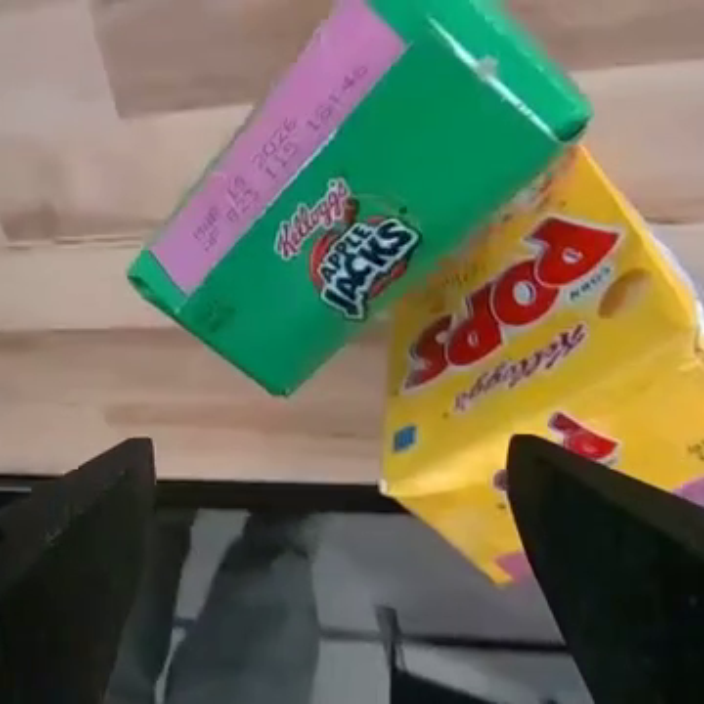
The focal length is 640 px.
The yellow cereal box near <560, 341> is at a depth of 13.4 cm.
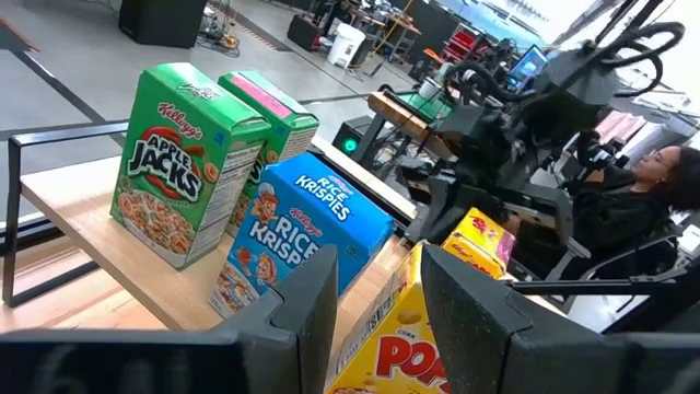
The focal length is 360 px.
The blue box near <310, 212> is at a depth of 19.1 cm.
